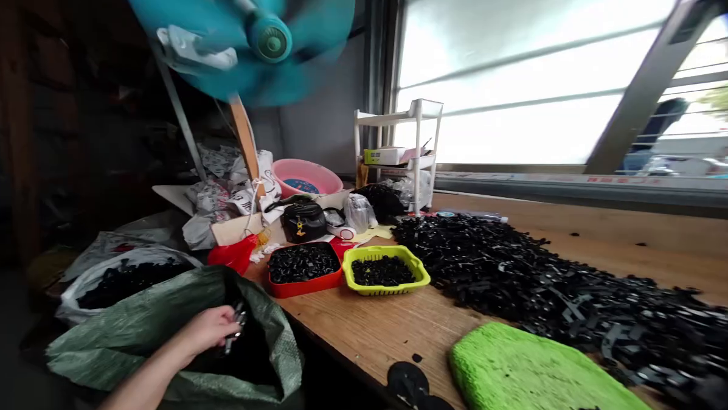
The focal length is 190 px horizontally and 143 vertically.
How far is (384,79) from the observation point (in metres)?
0.901

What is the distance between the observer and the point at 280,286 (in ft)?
1.247

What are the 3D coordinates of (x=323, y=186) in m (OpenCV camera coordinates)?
(-0.217, -0.126, 0.989)

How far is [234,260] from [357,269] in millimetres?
344

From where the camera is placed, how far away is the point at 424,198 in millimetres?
872

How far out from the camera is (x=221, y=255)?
1.586 ft

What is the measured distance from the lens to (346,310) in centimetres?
37.6

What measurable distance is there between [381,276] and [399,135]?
91.1 centimetres

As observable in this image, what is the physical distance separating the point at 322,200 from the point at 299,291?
0.438 meters

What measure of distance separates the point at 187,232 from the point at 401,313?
713mm

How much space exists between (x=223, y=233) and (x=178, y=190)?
46.0 centimetres

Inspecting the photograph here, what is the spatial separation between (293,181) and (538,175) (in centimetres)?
103.3

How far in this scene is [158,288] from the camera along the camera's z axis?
1.191 feet

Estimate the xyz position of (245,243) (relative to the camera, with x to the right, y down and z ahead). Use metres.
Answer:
(-0.334, 0.143, 0.500)

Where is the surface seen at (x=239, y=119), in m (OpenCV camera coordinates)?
(-0.327, -0.300, 0.475)

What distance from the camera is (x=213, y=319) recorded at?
0.296m

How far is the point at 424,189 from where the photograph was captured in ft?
2.785

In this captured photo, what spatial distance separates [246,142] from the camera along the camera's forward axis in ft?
1.629
